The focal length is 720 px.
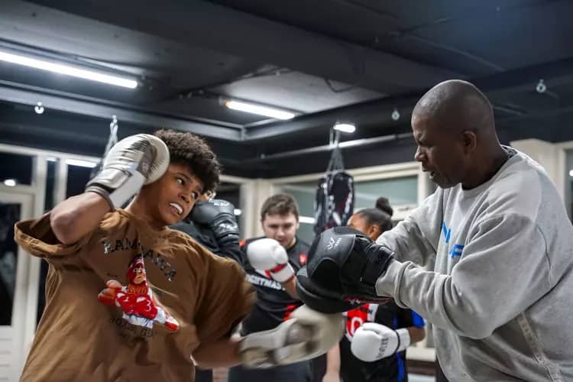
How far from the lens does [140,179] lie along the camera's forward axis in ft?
5.38

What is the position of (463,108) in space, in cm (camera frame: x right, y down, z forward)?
(41, -19, 167)

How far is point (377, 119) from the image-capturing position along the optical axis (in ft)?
20.8

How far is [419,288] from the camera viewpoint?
62.2 inches

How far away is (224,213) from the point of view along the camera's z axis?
336 cm

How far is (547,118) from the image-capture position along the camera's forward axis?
6773 millimetres

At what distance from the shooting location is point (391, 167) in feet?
26.2

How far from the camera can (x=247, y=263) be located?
149 inches

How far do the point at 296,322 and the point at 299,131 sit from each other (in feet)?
18.1

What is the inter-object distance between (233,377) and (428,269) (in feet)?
6.09

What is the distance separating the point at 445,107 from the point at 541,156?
5.48m

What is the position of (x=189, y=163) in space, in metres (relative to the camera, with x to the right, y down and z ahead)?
(-0.26, -0.07, 1.91)

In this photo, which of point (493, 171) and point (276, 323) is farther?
point (276, 323)

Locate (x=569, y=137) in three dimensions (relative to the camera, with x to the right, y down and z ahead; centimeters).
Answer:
(266, -50, 676)

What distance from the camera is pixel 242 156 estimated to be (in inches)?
352

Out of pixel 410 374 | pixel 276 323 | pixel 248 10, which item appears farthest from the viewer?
pixel 410 374

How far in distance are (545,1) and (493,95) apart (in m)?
0.94

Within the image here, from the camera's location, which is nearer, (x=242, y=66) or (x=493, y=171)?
(x=493, y=171)

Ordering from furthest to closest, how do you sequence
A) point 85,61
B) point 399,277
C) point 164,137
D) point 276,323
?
point 85,61, point 276,323, point 164,137, point 399,277

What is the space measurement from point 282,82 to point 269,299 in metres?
3.10

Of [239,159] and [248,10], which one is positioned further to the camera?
[239,159]

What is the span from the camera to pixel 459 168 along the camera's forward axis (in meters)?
1.68

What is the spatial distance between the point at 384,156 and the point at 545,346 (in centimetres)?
668
